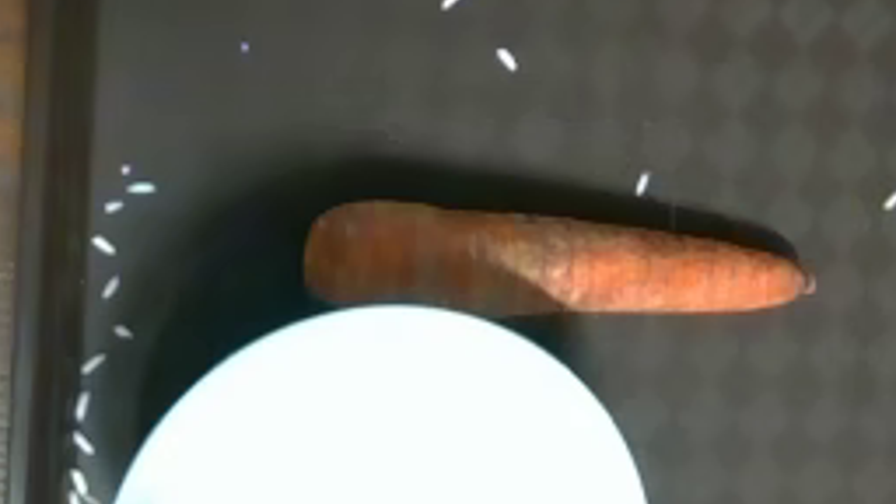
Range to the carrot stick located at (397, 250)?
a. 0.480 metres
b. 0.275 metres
b
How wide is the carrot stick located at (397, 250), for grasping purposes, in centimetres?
2.2 centimetres
